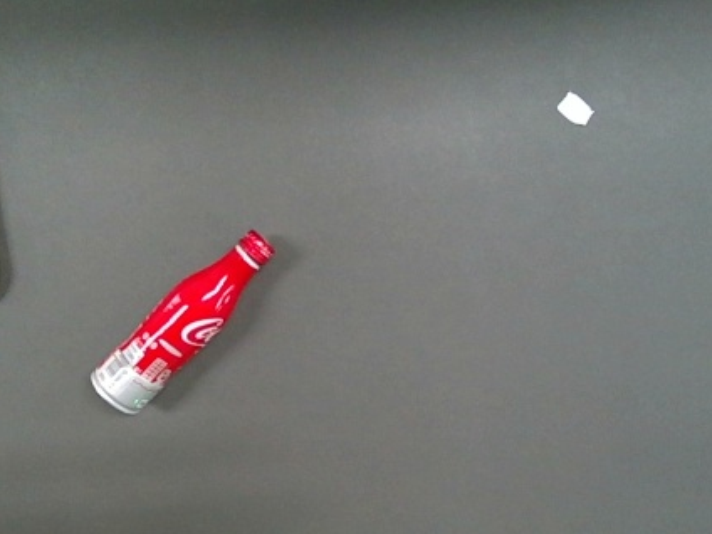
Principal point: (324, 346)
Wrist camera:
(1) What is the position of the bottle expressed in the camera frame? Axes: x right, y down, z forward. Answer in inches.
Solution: (-4.1, -1.1, 20.2)
